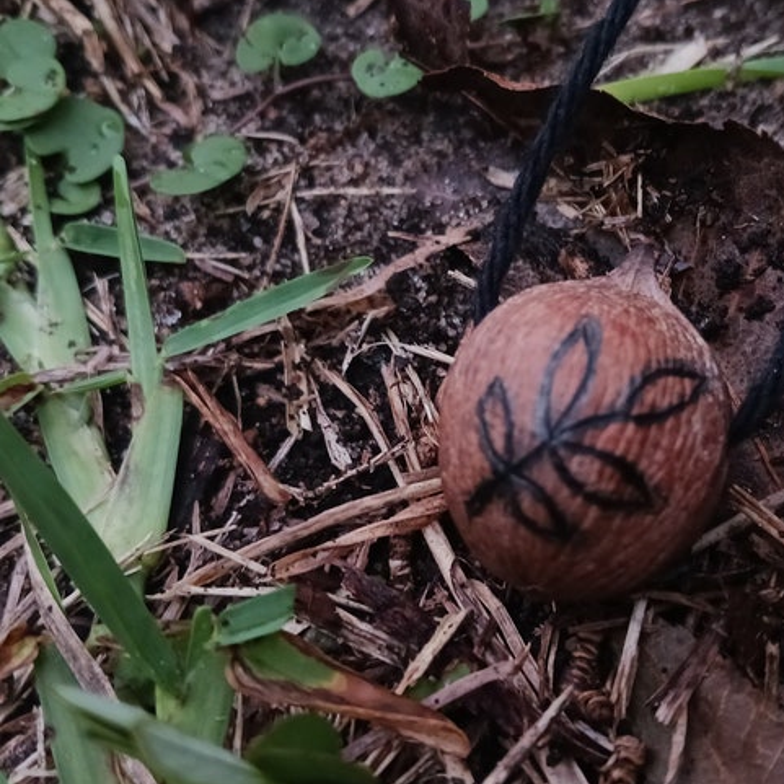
Would the brown nut shell go between two walls 3.4 cm apart? True or false?
True

Please determine how far apart the curled dead leaf seen at column 334, row 691 and the clover-like green leaf seen at column 79, row 137 are. Tell me briefly.
Around 6.8 cm.

Looking at this photo, what's the depth of the green grass blade seen at column 742, row 74? Tell me briefly.
Looks like 16.7 cm.

